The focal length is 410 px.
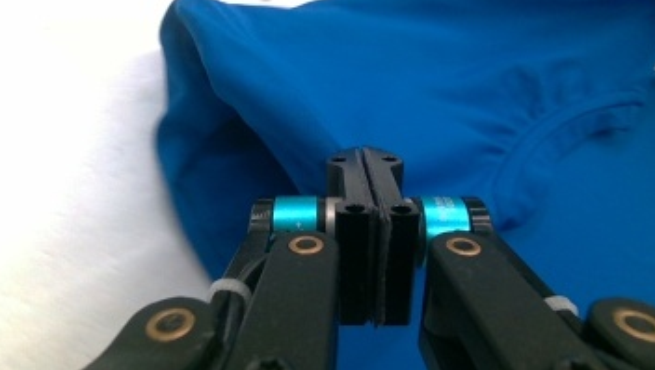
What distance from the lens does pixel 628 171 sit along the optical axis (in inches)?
9.35

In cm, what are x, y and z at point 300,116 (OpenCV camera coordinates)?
(-0.9, -2.2, 12.9)

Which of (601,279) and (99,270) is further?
(601,279)

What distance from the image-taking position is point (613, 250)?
20.5 cm

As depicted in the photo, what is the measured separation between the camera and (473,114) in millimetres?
201

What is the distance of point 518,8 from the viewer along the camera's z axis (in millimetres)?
234

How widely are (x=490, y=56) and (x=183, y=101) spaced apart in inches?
6.61

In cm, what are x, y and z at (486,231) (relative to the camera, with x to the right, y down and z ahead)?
(3.3, 1.0, 8.5)

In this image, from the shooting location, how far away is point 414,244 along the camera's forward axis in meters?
0.082

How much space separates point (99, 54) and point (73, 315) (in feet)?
0.327

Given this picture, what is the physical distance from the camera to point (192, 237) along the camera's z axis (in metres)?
0.130

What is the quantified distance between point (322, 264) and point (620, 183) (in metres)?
0.235

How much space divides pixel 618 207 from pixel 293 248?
8.79 inches

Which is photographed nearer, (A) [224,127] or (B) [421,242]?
(B) [421,242]

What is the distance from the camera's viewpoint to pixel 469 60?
0.217 m

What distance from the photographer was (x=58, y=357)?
11.2 centimetres

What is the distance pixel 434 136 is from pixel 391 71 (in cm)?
3.9

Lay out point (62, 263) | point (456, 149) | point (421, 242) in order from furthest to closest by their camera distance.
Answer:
point (456, 149) > point (62, 263) > point (421, 242)

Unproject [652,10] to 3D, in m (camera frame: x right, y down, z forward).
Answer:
(0.215, -0.116, 0.264)

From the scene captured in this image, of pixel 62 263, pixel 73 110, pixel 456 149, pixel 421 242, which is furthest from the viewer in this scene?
pixel 456 149

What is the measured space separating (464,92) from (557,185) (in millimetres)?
71

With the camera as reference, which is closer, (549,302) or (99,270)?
(549,302)

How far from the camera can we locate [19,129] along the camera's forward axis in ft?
0.444
